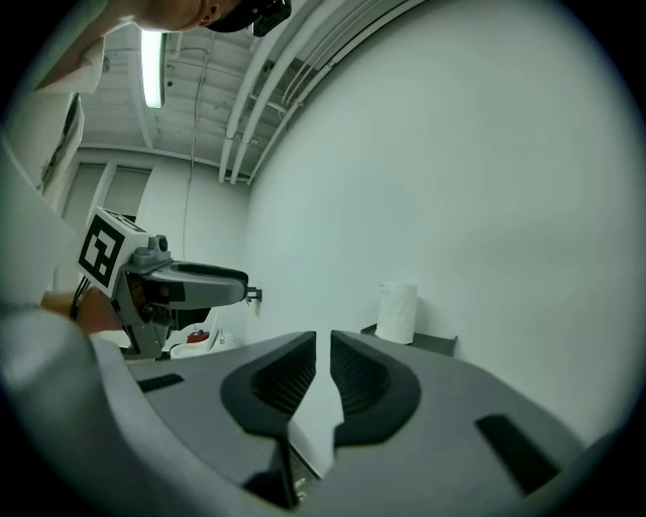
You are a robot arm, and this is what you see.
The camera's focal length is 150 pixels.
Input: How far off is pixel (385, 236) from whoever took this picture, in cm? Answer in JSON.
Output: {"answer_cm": 36}
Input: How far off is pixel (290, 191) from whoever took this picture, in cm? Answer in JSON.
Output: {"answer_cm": 86}
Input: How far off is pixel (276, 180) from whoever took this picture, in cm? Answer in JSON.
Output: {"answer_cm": 113}
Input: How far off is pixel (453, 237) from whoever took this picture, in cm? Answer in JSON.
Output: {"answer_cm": 24}
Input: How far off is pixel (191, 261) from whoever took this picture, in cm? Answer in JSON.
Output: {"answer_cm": 157}
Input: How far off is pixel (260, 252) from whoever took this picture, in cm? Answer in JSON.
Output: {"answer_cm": 119}
